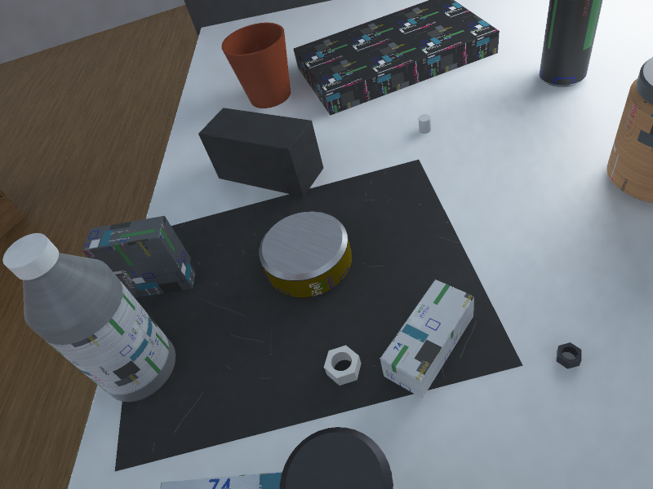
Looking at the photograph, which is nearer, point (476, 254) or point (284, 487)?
point (284, 487)

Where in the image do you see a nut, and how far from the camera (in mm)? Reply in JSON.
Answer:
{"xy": [340, 356], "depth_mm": 411}

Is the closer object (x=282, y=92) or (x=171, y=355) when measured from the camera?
(x=171, y=355)

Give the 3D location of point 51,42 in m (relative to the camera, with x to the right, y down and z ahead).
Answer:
(-1.821, -1.339, 3.313)

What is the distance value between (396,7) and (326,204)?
0.456 m

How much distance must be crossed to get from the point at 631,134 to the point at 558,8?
0.624ft

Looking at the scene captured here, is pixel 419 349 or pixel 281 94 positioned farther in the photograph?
pixel 281 94

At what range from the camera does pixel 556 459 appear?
1.108 feet

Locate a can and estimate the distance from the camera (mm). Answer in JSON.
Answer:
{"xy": [306, 254], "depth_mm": 453}

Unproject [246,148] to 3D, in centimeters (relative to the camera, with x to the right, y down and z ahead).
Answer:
(-8.7, -10.3, 53.8)

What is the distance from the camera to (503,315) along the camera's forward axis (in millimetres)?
416

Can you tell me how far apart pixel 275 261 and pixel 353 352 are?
0.368 ft

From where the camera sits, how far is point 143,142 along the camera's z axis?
92.69 inches

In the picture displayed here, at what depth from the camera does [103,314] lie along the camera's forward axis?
0.356m

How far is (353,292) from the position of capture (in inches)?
18.08

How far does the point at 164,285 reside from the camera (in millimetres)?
492

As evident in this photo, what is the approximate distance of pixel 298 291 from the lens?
1.488ft

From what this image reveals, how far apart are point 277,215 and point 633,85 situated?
0.355 m

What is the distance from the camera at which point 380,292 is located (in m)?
0.453
